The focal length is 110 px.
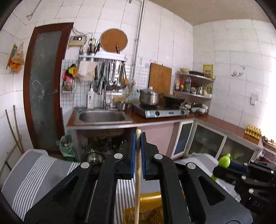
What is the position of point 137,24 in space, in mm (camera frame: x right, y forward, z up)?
(-9, 1208, 1278)

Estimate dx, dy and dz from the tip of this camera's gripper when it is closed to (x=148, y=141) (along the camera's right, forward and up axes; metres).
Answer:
(0.121, 1.003, -0.317)

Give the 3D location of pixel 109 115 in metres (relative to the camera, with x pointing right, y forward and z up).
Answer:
(-0.299, 1.077, -0.059)

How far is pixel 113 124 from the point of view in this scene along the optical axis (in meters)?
0.841

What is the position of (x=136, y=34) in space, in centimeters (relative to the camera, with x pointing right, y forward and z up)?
(-1.9, 125.8, 108.0)

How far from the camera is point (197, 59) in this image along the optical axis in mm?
1777

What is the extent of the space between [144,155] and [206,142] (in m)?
1.515

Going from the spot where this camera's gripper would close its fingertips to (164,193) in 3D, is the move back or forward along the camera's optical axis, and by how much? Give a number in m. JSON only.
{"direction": "back", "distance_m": 0.085}

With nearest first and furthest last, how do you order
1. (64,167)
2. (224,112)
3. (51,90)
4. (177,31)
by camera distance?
(64,167), (51,90), (224,112), (177,31)

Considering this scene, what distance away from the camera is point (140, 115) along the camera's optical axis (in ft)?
3.826

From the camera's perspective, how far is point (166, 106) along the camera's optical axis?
53.83 inches

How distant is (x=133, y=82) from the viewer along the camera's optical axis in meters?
1.359

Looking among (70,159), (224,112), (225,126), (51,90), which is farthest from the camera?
(224,112)

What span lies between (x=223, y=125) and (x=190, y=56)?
5.002 feet

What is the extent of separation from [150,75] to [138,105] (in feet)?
1.771

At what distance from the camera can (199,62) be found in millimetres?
1764

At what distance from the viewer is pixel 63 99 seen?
108.0 centimetres

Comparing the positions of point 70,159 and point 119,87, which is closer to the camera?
point 70,159

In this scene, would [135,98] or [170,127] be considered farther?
[135,98]

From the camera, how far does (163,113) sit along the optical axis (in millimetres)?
1138

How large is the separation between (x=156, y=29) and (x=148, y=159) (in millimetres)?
1885

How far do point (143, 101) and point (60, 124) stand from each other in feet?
3.712

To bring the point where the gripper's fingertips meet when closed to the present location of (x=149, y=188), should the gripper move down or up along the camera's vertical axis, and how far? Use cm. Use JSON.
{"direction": "down", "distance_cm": 24.7}

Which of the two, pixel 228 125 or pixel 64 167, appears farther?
pixel 228 125

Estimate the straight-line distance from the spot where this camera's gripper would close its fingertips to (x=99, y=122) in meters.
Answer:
0.783

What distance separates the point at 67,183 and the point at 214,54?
2.289m

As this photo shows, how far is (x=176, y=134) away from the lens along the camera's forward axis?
1.262 m
